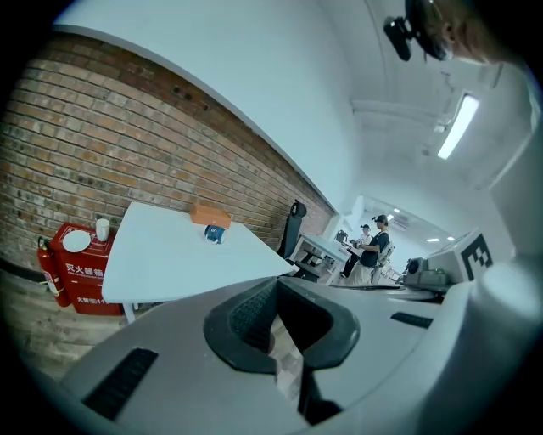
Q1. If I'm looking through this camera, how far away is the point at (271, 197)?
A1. Around 1.22m

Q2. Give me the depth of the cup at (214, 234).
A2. Around 0.57m

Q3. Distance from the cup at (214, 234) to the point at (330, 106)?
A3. Around 1.61m

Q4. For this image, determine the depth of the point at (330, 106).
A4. Around 1.05m

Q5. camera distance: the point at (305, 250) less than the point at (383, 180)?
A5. Yes

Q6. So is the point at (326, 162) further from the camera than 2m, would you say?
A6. No

